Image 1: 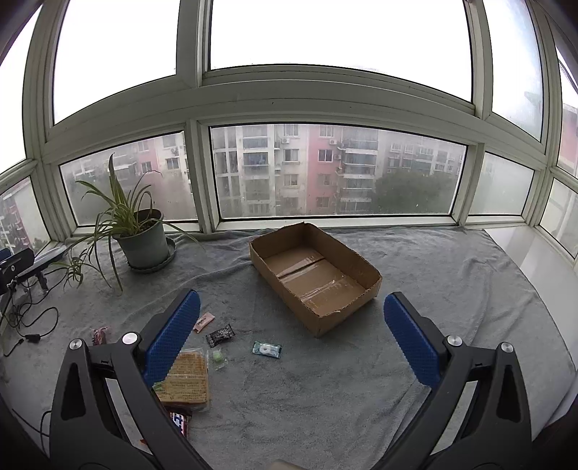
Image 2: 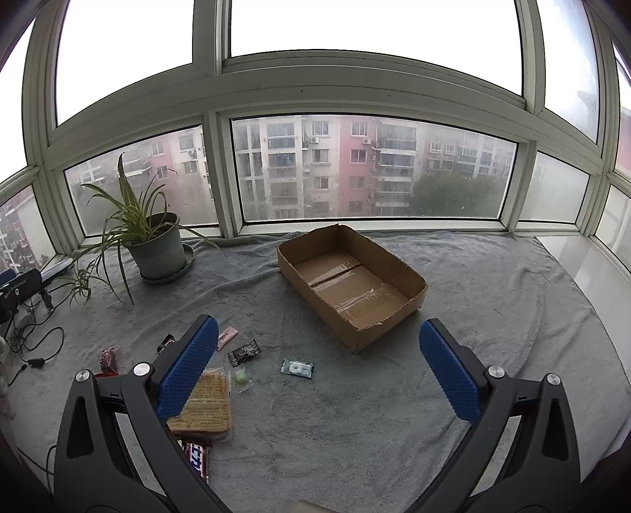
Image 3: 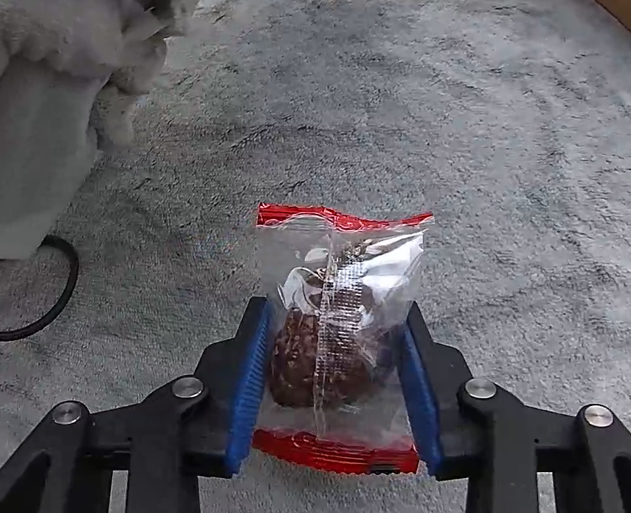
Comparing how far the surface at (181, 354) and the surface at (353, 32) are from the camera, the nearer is the surface at (181, 354).
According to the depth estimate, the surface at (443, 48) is 7.3 inches from the camera.
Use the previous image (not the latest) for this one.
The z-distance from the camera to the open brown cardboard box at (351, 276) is 18.9 inches.
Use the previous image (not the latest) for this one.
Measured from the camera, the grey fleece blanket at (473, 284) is 17.6 inches away.
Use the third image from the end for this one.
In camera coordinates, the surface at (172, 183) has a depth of 22.7 inches.
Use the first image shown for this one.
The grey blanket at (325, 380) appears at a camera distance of 10.9 inches.
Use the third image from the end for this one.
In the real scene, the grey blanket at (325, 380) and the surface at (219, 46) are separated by 29.0 inches, point to point.
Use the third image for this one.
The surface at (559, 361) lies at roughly 5.1 inches from the camera.
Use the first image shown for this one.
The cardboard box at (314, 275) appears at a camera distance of 18.7 inches.
